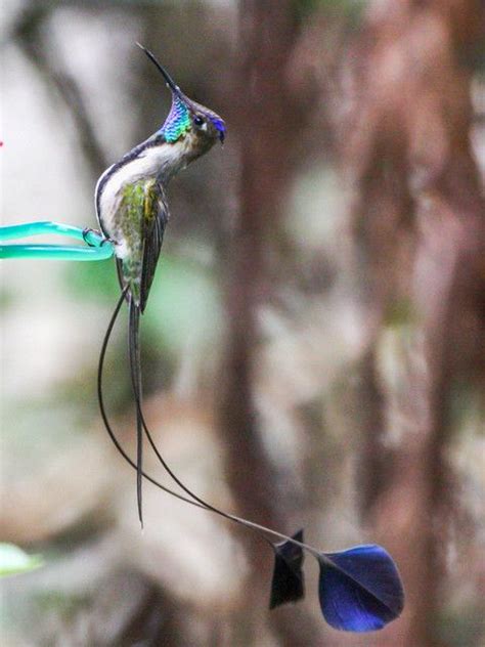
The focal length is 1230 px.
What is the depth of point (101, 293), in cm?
39.3
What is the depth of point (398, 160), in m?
0.42
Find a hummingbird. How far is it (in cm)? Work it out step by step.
Pixel: (136, 260)
Endpoints: (144, 47), (341, 629)
Size in the image = √((341 − 144)² + (629 − 47)²) = 614 px
Actual size ≈ 17.0 cm
Depth = focal length × actual size / size in the image = 1230 × 17.0 / 614 = 34.1 cm
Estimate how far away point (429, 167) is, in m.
0.42
